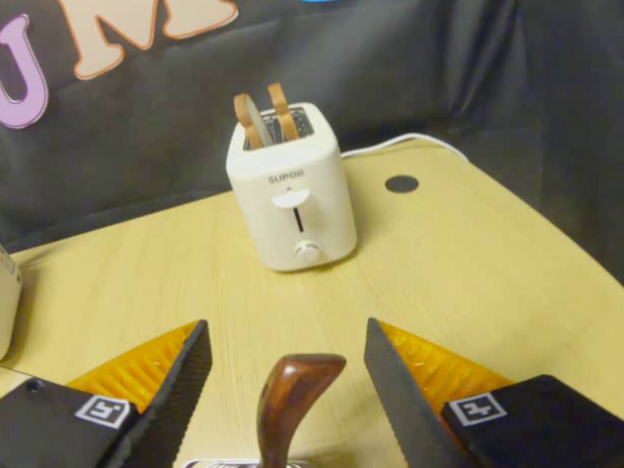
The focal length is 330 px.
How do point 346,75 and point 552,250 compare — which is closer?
point 552,250

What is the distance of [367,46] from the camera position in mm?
525

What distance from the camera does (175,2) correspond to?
419 millimetres

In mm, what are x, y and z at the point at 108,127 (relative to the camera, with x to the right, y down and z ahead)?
(-442, -250, 564)

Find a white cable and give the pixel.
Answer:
(412, 136)

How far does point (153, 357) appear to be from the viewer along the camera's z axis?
0.360 ft

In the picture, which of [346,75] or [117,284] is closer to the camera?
[117,284]

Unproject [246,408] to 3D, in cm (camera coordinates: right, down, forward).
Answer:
(-5.9, 19.3, 26.5)

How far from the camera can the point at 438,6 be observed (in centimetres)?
47.2

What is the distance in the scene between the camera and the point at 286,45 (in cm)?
52.0

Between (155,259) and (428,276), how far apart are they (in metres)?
0.400

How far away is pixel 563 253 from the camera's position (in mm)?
320

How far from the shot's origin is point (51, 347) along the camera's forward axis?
13.21 inches

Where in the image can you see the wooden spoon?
(287, 432)

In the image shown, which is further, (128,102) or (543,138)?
(543,138)

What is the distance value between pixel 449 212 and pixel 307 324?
0.858 ft

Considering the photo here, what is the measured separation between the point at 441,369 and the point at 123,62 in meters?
0.714

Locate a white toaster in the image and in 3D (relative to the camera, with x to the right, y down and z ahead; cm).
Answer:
(292, 195), at (-1.9, -4.4, 32.2)

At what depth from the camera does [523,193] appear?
768mm

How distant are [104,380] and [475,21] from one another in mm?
818
